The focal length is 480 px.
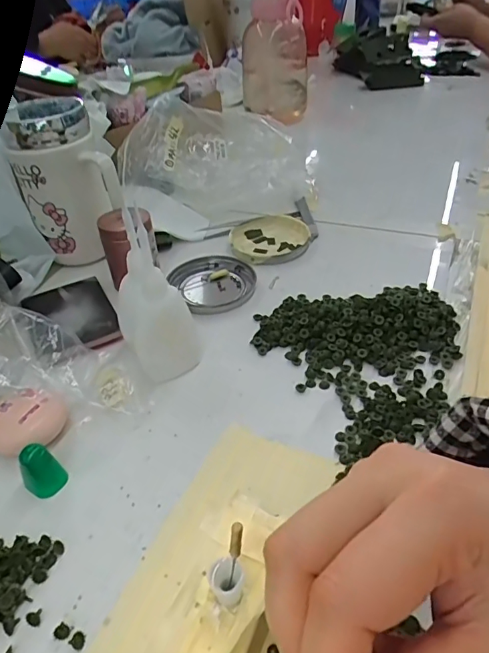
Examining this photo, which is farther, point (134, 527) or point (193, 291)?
point (193, 291)

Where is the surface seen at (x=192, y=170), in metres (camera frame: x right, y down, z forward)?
(-0.058, -0.173, 0.536)

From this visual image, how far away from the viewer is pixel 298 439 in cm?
29.9

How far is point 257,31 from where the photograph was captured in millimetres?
738

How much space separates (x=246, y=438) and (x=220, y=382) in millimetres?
53

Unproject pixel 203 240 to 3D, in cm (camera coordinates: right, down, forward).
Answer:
(-4.3, -9.0, 50.4)

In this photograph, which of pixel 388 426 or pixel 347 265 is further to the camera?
pixel 347 265

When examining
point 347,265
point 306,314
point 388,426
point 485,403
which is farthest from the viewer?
point 347,265

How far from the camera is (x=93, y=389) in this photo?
331 millimetres

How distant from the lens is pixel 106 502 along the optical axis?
0.272m

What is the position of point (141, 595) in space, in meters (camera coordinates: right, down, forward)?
(-0.050, 0.130, 0.233)

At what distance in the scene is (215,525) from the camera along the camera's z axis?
0.224m

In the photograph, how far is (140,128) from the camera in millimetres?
526

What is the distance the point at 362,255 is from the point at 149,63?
0.680 meters

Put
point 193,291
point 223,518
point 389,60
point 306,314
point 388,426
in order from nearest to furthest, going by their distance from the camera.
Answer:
point 223,518 → point 388,426 → point 306,314 → point 193,291 → point 389,60

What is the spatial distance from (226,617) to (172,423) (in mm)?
138

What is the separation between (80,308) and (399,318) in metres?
0.261

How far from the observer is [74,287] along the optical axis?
44.0cm

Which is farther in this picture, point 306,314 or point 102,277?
point 102,277

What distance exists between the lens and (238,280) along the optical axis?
440 mm

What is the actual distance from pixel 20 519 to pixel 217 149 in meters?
0.435

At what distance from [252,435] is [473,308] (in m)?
0.210

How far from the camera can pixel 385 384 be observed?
0.330m
